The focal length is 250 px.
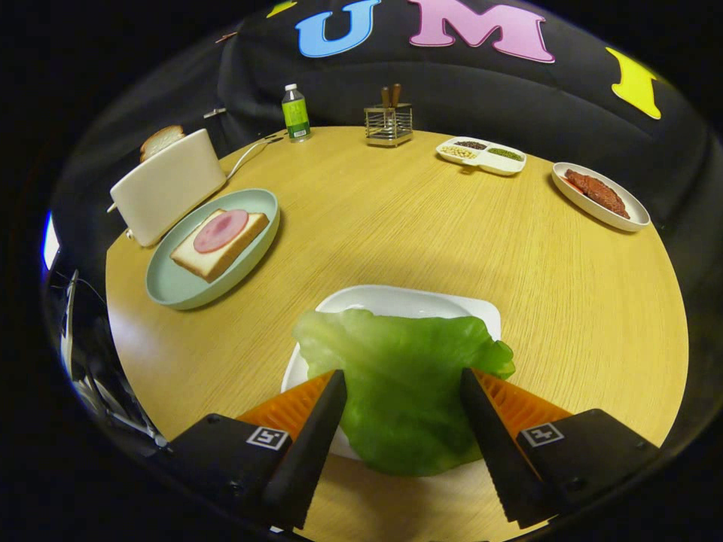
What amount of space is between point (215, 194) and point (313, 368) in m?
0.450

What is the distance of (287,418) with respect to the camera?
0.293 ft

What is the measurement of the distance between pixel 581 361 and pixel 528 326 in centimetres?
6.0

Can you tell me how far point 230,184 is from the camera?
1.416ft

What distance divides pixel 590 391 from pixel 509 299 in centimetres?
11.6

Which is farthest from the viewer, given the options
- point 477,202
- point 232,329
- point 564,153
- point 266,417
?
point 564,153

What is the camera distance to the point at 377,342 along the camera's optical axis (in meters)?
0.149

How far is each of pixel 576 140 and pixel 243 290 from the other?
2.432 ft

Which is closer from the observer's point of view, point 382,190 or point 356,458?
point 356,458

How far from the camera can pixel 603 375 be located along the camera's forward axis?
0.104 m

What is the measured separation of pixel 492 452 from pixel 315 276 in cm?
20.2

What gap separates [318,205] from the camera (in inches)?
12.25

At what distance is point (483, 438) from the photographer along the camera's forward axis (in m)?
0.078

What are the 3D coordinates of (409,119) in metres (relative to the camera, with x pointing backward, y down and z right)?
(-0.422, -0.370, 0.082)

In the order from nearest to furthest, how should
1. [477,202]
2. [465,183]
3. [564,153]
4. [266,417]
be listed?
[266,417]
[477,202]
[465,183]
[564,153]

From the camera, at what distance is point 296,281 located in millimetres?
223

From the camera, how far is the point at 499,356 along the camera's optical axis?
130mm

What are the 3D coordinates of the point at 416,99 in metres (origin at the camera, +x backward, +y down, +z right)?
(-0.499, -0.535, 0.117)

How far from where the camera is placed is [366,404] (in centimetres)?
12.7

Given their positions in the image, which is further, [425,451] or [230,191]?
[230,191]

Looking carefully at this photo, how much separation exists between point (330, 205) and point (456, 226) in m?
0.159

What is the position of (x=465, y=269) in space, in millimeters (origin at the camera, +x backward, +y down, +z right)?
(-204, -2, 91)

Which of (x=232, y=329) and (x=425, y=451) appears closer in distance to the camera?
(x=425, y=451)
